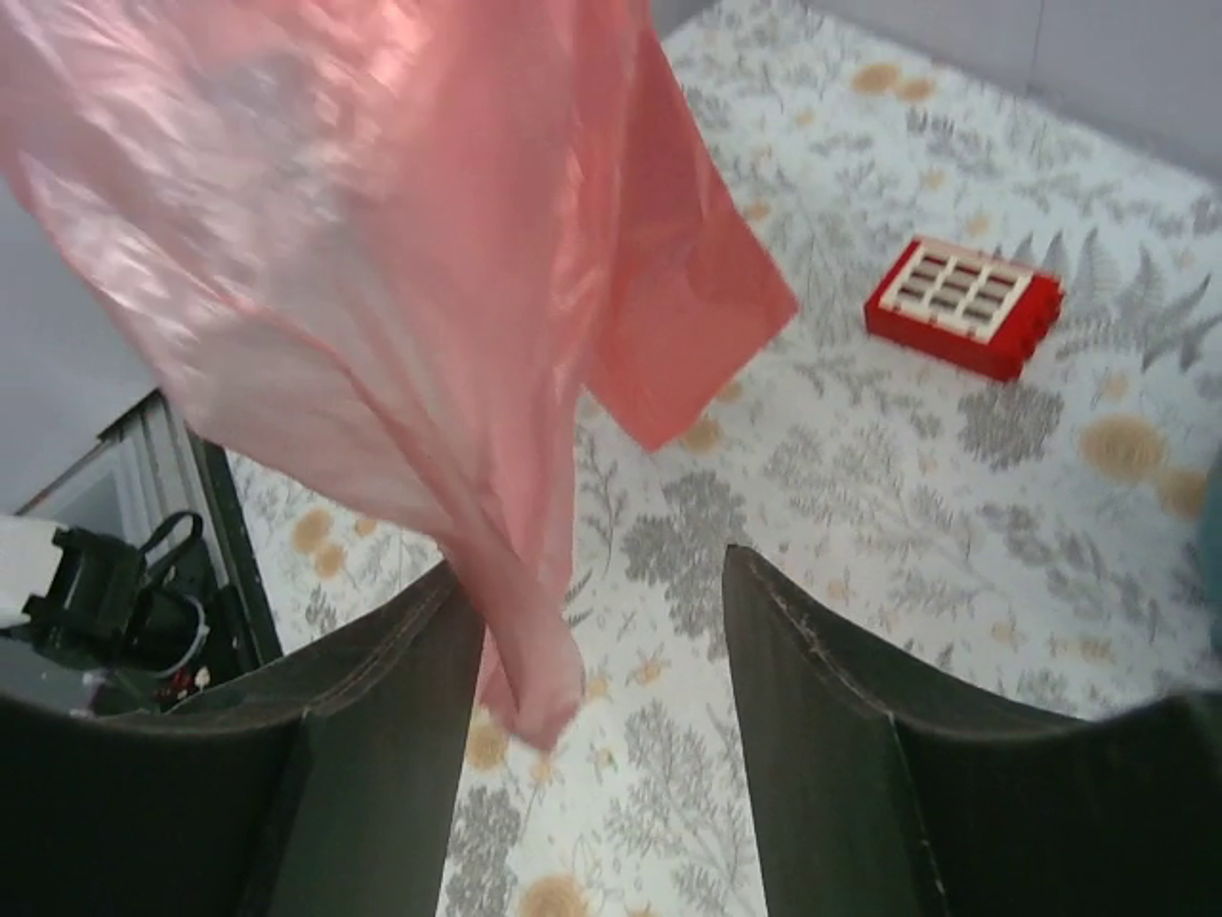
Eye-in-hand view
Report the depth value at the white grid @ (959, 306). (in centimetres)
Roughly 46.1 cm.
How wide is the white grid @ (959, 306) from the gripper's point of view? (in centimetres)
Approximately 7.2 cm.
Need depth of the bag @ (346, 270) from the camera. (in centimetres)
Around 14.4 cm.
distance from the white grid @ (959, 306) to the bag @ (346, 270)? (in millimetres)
The distance is about 418 mm.
